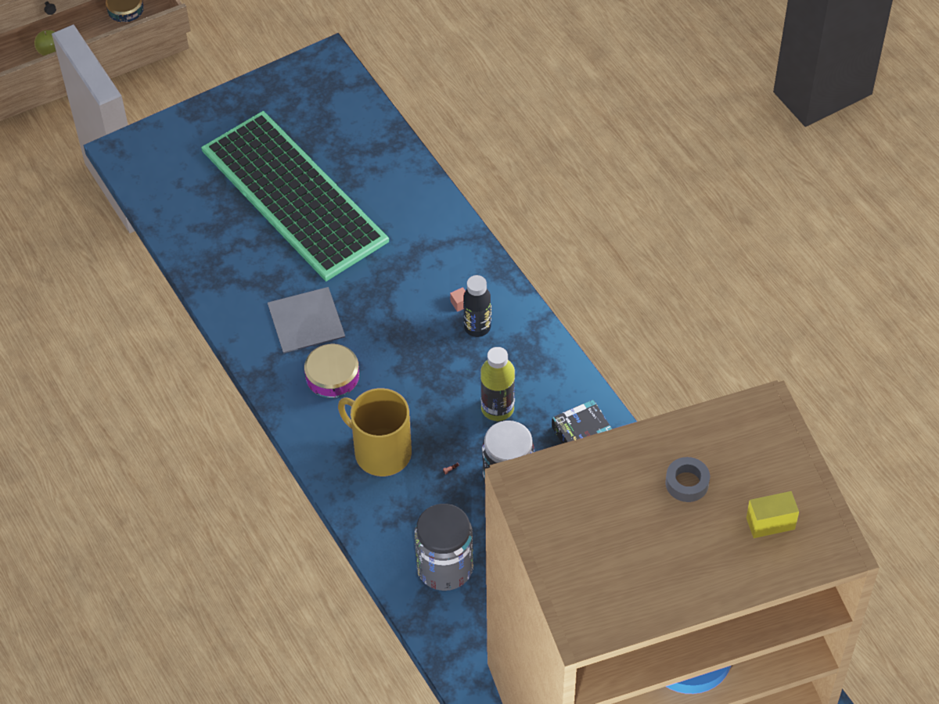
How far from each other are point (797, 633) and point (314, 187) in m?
1.298

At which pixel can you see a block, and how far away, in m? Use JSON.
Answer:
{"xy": [772, 514], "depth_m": 2.511}

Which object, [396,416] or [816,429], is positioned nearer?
[396,416]

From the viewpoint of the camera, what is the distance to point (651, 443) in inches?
103.16

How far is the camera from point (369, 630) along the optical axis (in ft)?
13.543

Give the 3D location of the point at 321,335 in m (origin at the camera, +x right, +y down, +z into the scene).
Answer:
(-0.238, -0.027, 3.377)

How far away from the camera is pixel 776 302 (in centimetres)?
456.6

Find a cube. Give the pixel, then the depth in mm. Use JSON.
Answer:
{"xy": [458, 299], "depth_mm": 3390}

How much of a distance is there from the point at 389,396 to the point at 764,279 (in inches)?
63.67

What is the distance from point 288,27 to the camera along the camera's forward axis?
5043 mm

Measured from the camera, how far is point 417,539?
9.987 feet

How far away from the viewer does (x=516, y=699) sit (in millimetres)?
2880

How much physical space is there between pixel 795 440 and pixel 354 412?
809mm

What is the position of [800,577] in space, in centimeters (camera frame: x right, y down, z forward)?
(39.6, 27.0, 251.1)

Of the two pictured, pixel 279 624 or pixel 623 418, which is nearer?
pixel 623 418

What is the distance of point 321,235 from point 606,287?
1.243 m

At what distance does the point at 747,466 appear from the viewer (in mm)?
2600

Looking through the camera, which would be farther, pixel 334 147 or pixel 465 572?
pixel 334 147

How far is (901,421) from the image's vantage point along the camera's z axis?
172.80 inches
